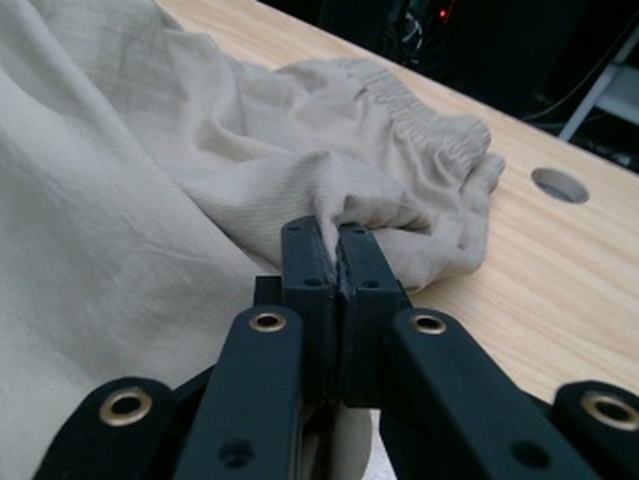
Operator: Checking: how far is the spot at column 0, row 381 from my camera right now?
(A) 0.134m (B) 0.080m
Robot: A
Operator: Depth to the spot at column 430, row 49, please.
(A) 18.970m (B) 4.148m (C) 8.871m (D) 1.940m
Robot: D
Operator: Based on this photo, what's the distance between the spot at column 222, row 313 and the spot at column 376, row 283?
(A) 0.059m (B) 0.020m (C) 0.035m
Robot: A
Operator: Estimate the real-world distance between the spot at column 0, row 381 and the spot at column 430, row 49.
(A) 2.095m (B) 1.007m (C) 4.357m
Robot: A
Operator: Is the camera more than 0.28m away from the spot at column 222, row 313?
(A) No (B) Yes
Robot: A
Operator: Estimate the camera's range to the spot at column 376, row 283.
(A) 0.083m (B) 0.026m (C) 0.047m
Robot: A
Operator: Estimate how far from the lens the spot at column 360, row 255 is.
(A) 0.014m (B) 0.050m (C) 0.026m (D) 0.094m
Robot: D
